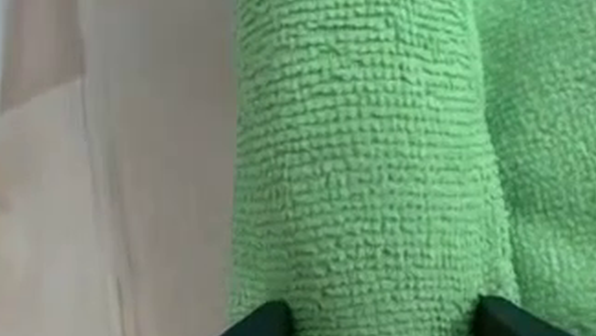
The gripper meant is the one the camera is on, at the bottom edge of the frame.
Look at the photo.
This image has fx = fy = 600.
Operator: What lateral offset do the fingertips have to make up to be aligned with the green towel at pixel (518, 142)?
Robot: 33 millimeters right
Operator: Question for the scene: gripper goes 30 millimeters ahead in its facing direction — is the green towel at pixel (518, 142) still beyond it?
Robot: Yes
Operator: In the gripper's own frame, what's the up/down move from the current aim to the green towel at pixel (518, 142)?
Robot: 25 millimeters up
